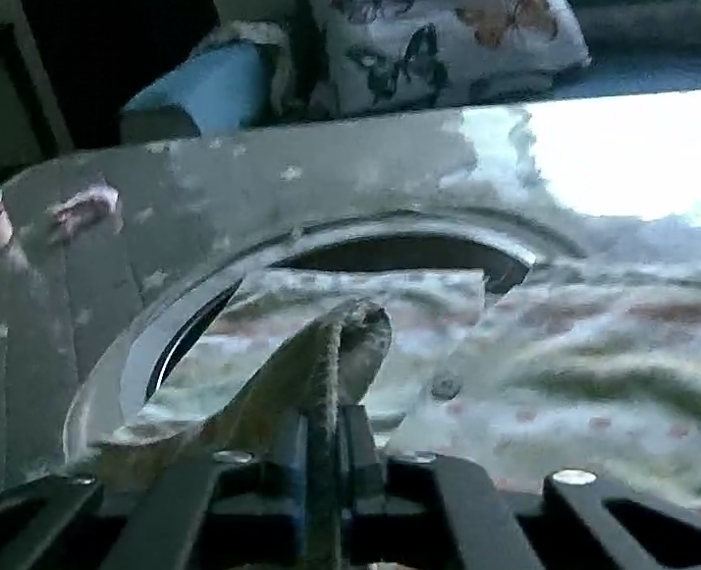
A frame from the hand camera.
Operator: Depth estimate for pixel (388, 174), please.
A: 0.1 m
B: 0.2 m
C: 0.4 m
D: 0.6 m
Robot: D: 0.6 m
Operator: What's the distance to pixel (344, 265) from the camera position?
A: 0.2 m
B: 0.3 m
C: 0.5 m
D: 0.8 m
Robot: C: 0.5 m
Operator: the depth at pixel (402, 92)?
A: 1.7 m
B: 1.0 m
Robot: A: 1.7 m
